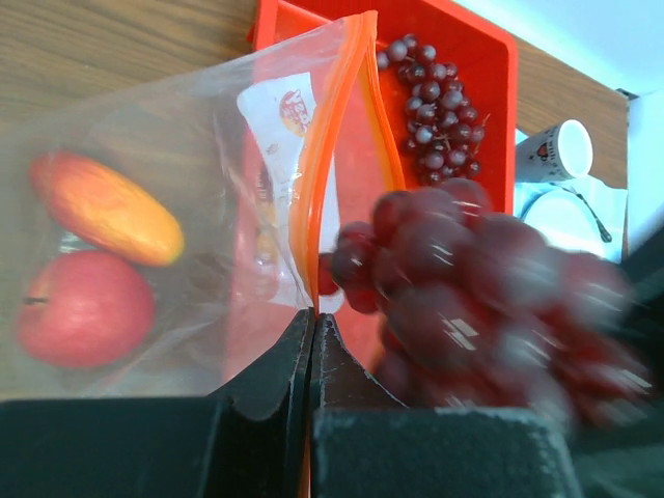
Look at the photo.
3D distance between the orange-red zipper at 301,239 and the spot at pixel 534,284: 0.07 meters
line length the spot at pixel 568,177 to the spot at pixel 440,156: 0.18 meters
